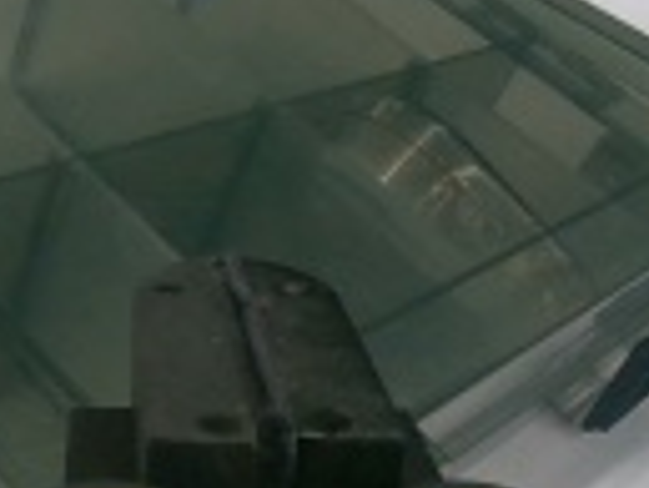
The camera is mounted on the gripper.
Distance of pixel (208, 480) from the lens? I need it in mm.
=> 80 mm
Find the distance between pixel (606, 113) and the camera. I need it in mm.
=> 250 mm
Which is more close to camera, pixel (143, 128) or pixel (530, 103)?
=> pixel (143, 128)
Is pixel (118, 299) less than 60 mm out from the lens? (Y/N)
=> N
